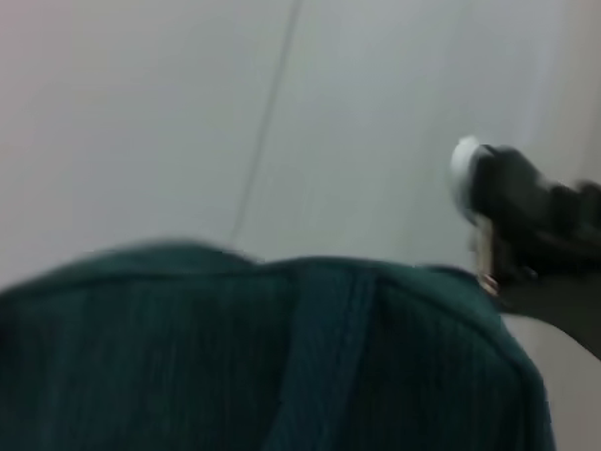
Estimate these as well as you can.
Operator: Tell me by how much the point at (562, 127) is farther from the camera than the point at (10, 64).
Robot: 82.7 cm.
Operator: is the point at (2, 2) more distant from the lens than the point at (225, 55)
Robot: No.
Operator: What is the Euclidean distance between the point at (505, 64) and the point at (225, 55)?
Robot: 54.1 cm.
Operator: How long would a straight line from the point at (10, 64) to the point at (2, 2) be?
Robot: 3.2 cm.
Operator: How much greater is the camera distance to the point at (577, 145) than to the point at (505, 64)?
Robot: 33.7 cm.
